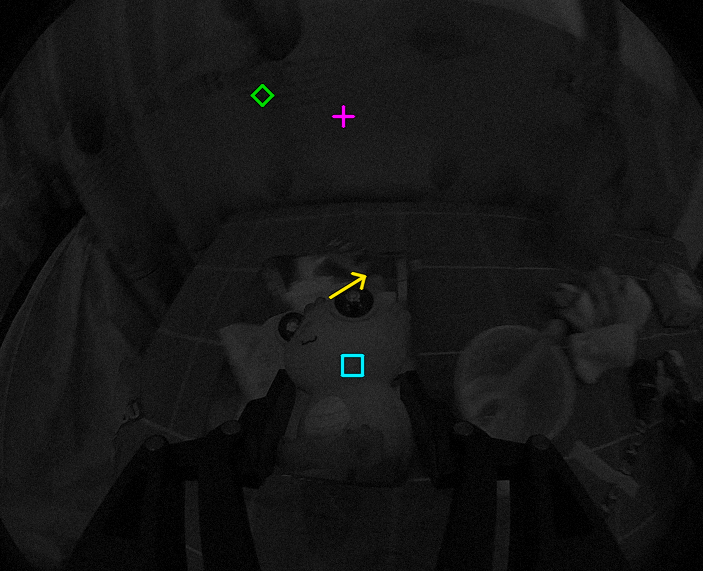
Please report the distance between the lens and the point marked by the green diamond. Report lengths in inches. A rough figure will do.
About 12 in.
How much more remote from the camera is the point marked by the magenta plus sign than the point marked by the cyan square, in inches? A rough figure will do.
About 10 in.
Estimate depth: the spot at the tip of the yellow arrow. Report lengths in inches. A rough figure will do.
About 13 in.
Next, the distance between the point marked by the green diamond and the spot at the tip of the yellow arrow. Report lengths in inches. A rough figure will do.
About 13 in.
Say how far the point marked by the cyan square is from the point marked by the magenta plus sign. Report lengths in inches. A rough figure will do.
About 16 in.
